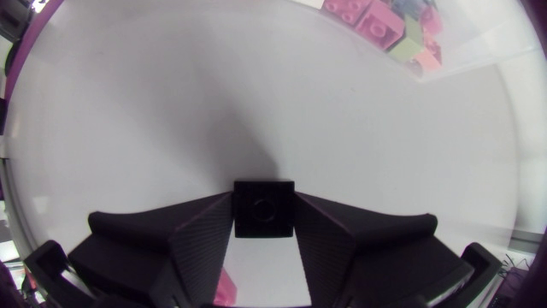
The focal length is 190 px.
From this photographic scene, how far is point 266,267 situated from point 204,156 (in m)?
0.087

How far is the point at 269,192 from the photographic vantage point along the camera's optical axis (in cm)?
9.5

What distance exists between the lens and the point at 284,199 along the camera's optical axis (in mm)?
93

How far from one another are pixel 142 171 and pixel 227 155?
65 mm

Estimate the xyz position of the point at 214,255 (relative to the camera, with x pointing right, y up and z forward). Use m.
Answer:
(-0.020, -0.044, 0.066)

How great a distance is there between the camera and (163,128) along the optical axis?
0.121 m

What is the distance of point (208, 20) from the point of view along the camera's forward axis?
13.0 centimetres

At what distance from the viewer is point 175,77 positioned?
12.5 cm

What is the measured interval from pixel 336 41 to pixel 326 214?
135 mm

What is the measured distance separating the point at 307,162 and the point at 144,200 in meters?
0.118

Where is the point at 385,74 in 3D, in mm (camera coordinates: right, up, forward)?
(100, 58, 133)

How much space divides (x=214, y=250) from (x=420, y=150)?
0.169 meters

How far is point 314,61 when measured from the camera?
13.0 cm

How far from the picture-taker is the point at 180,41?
12.8 cm

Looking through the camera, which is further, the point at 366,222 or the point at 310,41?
the point at 310,41

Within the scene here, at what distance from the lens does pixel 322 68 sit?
130 millimetres

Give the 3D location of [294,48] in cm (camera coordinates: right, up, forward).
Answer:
(2.1, 7.1, 13.1)

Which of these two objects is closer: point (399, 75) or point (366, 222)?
point (366, 222)

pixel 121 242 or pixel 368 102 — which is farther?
pixel 368 102

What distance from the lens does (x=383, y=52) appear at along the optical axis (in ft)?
0.441

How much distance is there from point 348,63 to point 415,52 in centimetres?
6.3
